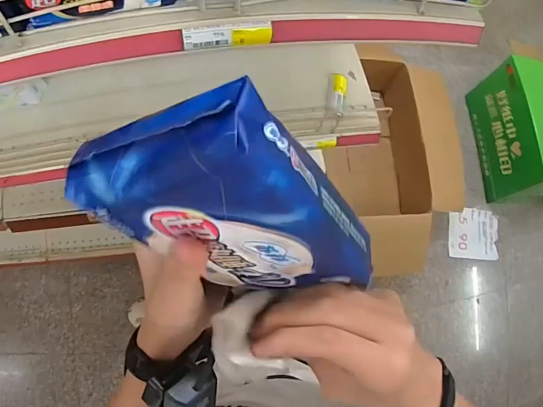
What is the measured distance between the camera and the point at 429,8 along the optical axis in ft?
1.22

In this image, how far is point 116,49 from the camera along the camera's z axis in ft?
1.07

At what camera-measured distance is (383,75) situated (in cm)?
152.2

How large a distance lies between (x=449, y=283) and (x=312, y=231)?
159.8cm

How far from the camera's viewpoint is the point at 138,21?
32.1 cm

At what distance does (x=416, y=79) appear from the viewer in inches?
56.10

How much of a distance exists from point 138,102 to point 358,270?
58.8cm

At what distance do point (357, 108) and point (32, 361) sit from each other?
1.32m

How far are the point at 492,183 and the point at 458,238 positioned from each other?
0.907 ft

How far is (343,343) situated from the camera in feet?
0.67

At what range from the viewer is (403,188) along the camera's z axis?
4.987 feet

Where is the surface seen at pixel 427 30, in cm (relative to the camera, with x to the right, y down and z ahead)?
(17.9, -17.7, 40.1)

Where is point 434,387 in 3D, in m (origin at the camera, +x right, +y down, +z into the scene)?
(0.121, 0.121, 0.256)

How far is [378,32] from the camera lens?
1.268ft

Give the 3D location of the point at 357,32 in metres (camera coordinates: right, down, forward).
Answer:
(0.091, -0.161, 0.378)

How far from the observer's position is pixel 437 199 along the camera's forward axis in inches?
52.51
